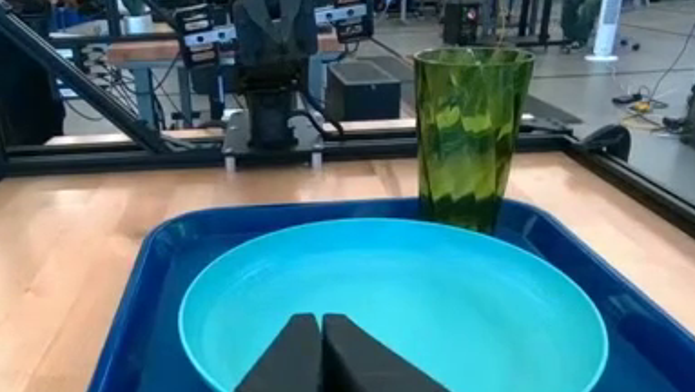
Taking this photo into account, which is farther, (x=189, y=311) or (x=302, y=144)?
(x=302, y=144)

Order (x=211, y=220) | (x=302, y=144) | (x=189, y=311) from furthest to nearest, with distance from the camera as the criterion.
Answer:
(x=302, y=144) > (x=211, y=220) > (x=189, y=311)

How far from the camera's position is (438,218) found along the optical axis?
0.522 metres

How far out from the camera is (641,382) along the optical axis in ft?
1.161

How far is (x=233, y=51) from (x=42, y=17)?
1823 millimetres

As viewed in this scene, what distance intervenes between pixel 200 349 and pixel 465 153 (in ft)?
0.881

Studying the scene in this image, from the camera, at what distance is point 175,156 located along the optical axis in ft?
2.436

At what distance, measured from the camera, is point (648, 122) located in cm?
384.5

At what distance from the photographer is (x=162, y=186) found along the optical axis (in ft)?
2.204

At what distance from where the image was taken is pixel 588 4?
5.419 metres

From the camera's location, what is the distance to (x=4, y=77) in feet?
2.378

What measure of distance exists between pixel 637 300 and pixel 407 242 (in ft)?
0.521

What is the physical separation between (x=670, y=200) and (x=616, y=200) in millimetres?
51

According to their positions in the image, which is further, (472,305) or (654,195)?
(654,195)

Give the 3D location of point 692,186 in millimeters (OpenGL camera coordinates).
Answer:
(1562, 35, -2906)

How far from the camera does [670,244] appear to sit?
0.535 m

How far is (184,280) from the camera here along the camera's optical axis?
0.458 m

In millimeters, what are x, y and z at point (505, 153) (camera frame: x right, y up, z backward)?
(125, 33, -498)

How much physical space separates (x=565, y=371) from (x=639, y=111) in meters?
4.072

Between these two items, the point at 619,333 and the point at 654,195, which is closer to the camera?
the point at 619,333

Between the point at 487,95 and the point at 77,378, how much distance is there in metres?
0.355

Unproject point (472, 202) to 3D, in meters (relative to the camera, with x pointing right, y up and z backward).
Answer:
(0.102, -0.007, -0.505)

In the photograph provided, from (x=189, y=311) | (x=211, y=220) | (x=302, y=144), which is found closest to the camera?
(x=189, y=311)
